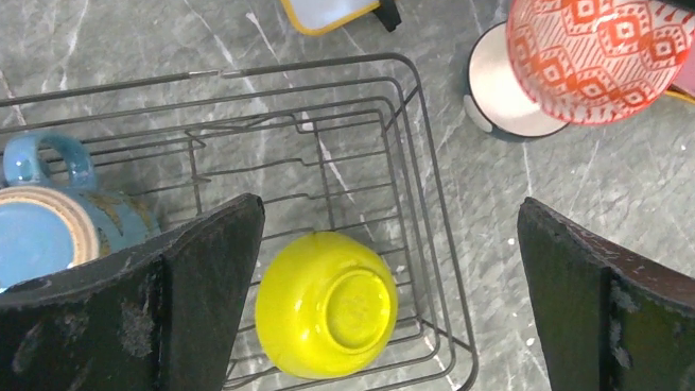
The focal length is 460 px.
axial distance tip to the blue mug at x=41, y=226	51 millimeters
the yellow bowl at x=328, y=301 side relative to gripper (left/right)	Left
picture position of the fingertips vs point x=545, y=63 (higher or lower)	Lower
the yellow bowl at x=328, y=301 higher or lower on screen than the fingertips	Lower
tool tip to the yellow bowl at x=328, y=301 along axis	37 millimeters
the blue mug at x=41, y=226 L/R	Left
